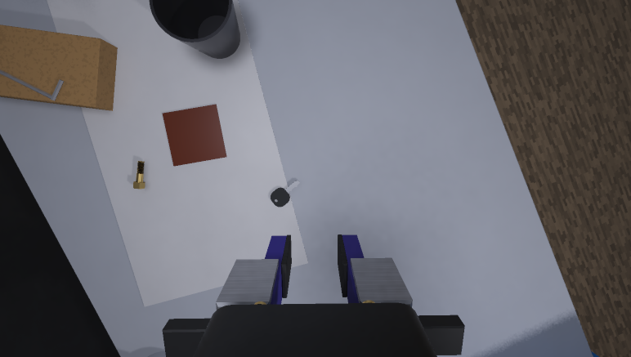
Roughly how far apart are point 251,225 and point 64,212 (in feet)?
0.779

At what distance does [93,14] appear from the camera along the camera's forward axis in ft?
1.224

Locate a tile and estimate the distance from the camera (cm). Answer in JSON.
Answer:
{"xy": [194, 135], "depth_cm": 38.9}

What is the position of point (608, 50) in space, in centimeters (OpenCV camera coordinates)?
(122.3, -53.6, 125.4)

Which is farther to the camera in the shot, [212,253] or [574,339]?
[574,339]

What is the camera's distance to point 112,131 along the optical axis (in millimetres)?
387

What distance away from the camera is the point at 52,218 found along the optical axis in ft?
1.303

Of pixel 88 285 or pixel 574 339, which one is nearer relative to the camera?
pixel 88 285

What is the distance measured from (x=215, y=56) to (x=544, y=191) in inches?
57.42

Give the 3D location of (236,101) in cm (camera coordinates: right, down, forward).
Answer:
(-10.0, -9.8, 38.8)

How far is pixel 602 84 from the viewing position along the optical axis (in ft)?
4.156

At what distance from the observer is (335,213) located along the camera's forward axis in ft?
1.341

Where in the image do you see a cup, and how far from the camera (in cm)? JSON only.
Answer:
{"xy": [197, 12], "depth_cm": 35.6}

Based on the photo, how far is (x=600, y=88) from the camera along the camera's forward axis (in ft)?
4.160

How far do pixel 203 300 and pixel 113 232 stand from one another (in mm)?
146

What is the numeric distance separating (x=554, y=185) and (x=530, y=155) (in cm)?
17.1

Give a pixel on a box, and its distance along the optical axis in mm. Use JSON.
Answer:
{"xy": [43, 65], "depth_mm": 346}

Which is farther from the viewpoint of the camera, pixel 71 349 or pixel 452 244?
pixel 71 349

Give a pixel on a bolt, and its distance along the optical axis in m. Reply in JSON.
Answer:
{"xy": [140, 176], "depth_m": 0.384}

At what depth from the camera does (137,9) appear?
0.374 m

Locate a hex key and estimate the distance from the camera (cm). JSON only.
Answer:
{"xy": [33, 87], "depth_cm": 34.4}

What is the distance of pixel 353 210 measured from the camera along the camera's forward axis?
409 mm
